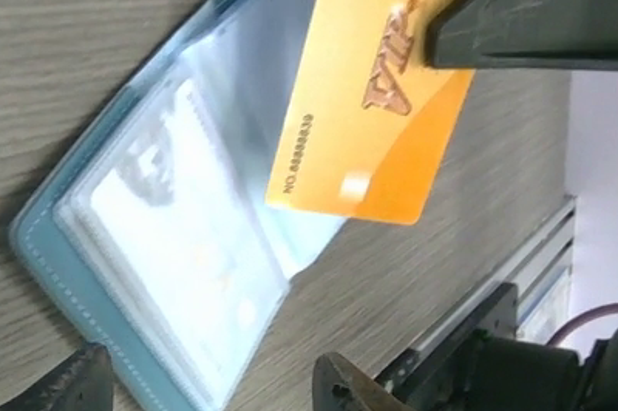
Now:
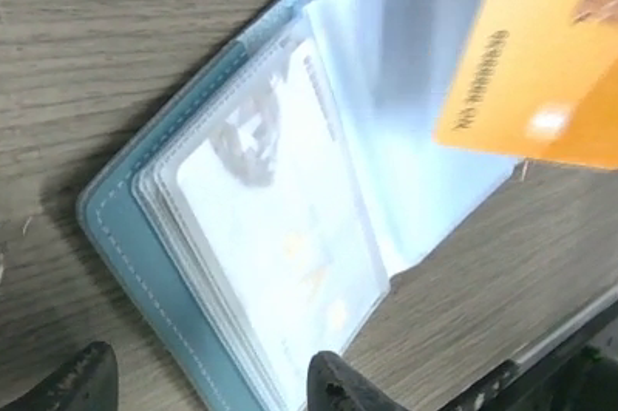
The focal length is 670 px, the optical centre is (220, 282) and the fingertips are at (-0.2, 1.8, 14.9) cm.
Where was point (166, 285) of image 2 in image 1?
[93, 297]
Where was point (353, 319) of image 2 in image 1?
[260, 318]
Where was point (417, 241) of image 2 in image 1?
[308, 245]
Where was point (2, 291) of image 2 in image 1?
out of view
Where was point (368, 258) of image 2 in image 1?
[266, 262]
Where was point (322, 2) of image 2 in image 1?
[196, 47]
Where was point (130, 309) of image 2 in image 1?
[63, 324]
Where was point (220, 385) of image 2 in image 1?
[151, 386]
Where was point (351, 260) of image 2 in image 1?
[252, 264]
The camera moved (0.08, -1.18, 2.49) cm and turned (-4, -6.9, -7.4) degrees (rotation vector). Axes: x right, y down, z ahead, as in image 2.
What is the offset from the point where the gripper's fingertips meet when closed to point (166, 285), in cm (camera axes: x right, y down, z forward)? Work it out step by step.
Match in image 1: (93, 297)
Lens distortion: small
Without the rotation = (93, 297) rotated by (4, 6.9, 7.4) degrees = (177, 239)
Shift in y = 239 - 285 = -46 px
Pixels from centre = 239 - 282 = -43 px
Depth = (focal length * move down - pixels from centre * move ahead) / shift = (670 * (-1.18) - (-43) * 2.49) / (-46) = (-790.6 - (-107.07)) / (-46) = -683.53 / (-46) = 14.9 cm
Right of the camera = (x - centre x) * depth / focal length = (166 - 220) * 14.9 / 670 = -1.2 cm
Down from the camera = (y - centre y) * depth / focal length = (285 - 282) * 14.9 / 670 = 0.1 cm
From the fingertips = (right, down, depth) - fingertips = (-1.2, 0.1, 14.9) - (-0.2, 1.8, 14.9) = (-1.0, -1.7, 0.0) cm
Between the fingers? maybe
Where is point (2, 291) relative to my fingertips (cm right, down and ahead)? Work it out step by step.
Match in image 1: out of view, so can't triangulate
Depth by eye: about 13.3 cm
Right of the camera = (x - centre x) * depth / focal length = (2 - 220) * 13.3 / 670 = -4.3 cm
Down from the camera = (y - centre y) * depth / focal length = (291 - 282) * 13.3 / 670 = 0.2 cm
From the fingertips = (right, down, depth) - fingertips = (-4.3, 0.2, 13.3) - (-0.2, 1.8, 14.9) = (-4.1, -1.6, -1.6) cm
Between the fingers? no
